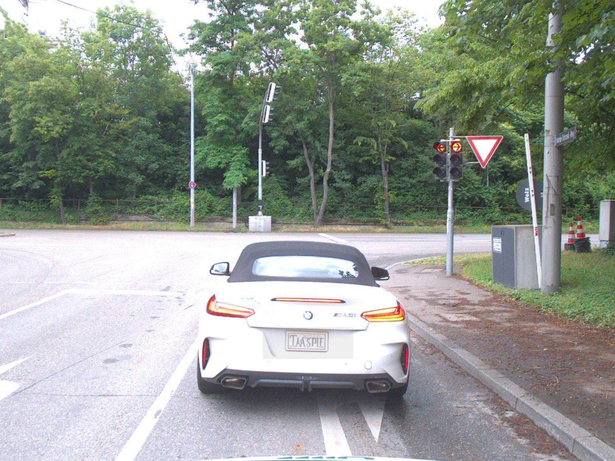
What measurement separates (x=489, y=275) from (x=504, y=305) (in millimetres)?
3934

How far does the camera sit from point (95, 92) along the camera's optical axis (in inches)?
1476

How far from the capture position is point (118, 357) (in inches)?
270

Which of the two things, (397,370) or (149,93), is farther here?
(149,93)

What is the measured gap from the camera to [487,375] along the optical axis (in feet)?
20.3

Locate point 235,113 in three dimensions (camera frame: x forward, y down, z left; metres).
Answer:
(41.24, -7.46, 4.78)

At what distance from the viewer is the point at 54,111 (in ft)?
128

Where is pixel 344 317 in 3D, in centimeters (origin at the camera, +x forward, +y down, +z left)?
(478, 64, -29)

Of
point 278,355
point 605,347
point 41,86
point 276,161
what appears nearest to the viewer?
point 278,355

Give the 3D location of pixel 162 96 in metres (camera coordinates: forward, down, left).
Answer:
(41.39, -8.56, 9.76)

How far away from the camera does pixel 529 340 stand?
7718 millimetres

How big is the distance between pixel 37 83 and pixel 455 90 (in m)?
26.8

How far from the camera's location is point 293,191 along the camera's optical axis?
147 ft

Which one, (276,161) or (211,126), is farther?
(276,161)

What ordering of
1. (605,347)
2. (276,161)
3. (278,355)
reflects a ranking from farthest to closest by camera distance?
(276,161)
(605,347)
(278,355)

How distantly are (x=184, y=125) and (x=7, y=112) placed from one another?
1201 centimetres

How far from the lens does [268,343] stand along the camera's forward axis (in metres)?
4.80

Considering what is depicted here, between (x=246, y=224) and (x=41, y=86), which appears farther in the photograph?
(x=246, y=224)

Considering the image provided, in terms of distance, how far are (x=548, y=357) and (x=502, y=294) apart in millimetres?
5322

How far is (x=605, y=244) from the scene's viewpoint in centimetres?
2015

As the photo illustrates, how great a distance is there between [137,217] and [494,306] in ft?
108

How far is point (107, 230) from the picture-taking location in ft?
126

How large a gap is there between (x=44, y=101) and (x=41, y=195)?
732 centimetres
